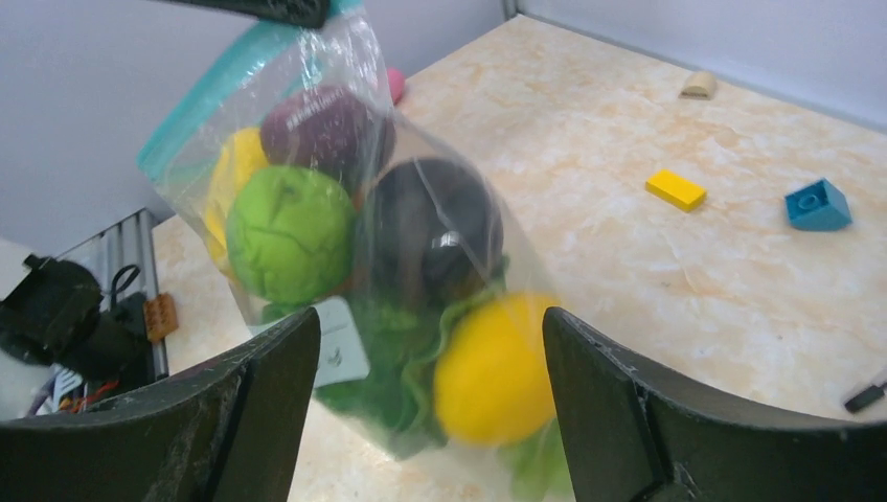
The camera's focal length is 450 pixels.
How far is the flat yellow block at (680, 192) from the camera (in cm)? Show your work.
Actual size ≈ 5.3 cm
Endpoints: (650, 177), (701, 203)
Apparent size = √((701 − 650)² + (203 − 177)²) = 57 px
Depth = focal length × actual size ÷ apparent size = 450 × 5.3 ÷ 57 = 41.8 cm
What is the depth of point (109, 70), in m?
0.599
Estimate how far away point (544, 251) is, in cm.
44.3
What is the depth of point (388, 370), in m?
0.202
